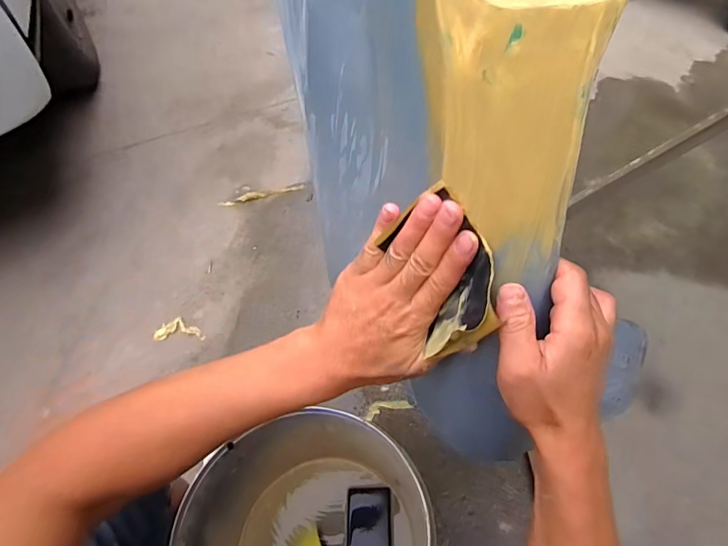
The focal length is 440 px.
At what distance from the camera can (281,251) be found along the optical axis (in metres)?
1.203

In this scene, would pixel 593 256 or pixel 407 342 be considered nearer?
pixel 407 342

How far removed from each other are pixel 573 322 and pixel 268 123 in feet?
5.033

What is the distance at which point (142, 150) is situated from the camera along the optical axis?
1.455 meters

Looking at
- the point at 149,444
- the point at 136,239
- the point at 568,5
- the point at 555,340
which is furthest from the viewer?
the point at 136,239

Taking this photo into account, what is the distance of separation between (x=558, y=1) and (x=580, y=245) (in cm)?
101.2

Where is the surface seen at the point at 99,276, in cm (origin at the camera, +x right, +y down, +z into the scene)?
(-68.1, 1.2, 118.3)

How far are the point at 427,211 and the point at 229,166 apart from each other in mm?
1243

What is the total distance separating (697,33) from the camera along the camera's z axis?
162.2cm

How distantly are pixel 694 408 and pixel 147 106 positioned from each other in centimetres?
183.9

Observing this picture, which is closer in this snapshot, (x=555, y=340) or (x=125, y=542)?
(x=555, y=340)

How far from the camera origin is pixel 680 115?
1.451 meters

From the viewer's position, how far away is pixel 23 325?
109.2 cm

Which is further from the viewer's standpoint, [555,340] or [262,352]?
[262,352]

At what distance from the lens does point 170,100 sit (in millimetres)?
1621

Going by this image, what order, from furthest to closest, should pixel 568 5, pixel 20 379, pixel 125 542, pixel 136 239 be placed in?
pixel 136 239 → pixel 20 379 → pixel 125 542 → pixel 568 5

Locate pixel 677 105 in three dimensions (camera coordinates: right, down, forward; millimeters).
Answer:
(1067, -570, 1463)

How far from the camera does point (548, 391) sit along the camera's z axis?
0.857ft

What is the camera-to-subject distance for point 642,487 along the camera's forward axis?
786 mm

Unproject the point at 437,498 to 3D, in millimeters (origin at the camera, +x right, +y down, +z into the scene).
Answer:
(143, 442, 831)

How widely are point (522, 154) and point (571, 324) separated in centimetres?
10.7

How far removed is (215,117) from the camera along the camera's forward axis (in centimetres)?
160.0

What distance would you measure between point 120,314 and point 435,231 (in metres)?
1.067
